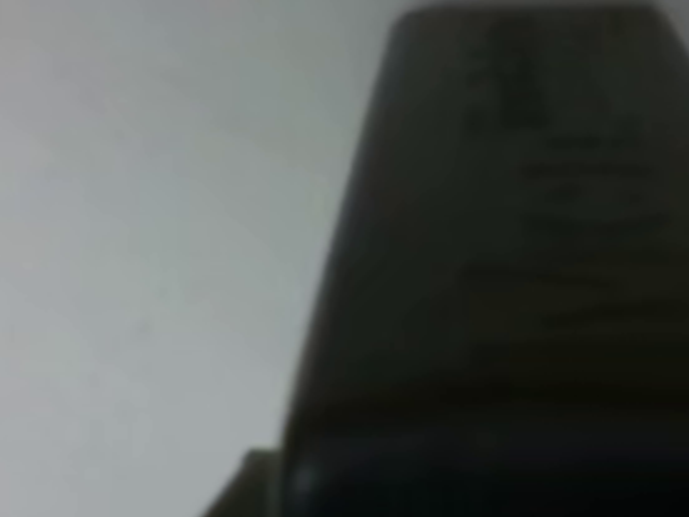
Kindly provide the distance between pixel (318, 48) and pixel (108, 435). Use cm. 5.8 centimeters
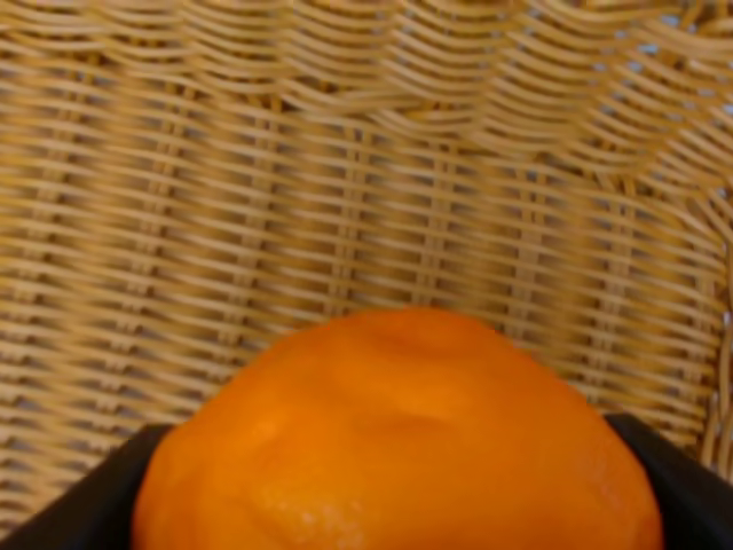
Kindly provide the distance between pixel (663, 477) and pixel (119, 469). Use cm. 8.8 centimeters
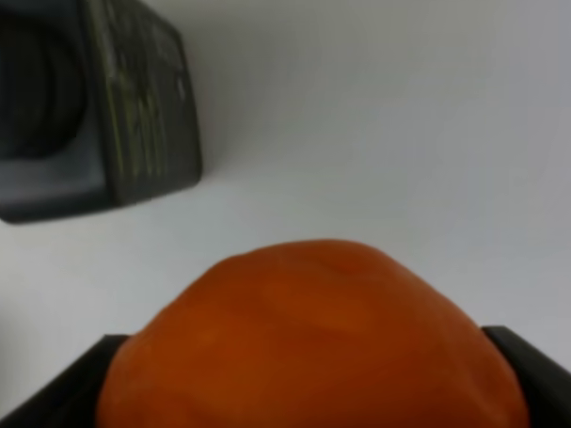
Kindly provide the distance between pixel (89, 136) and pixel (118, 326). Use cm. 14.2 centimeters
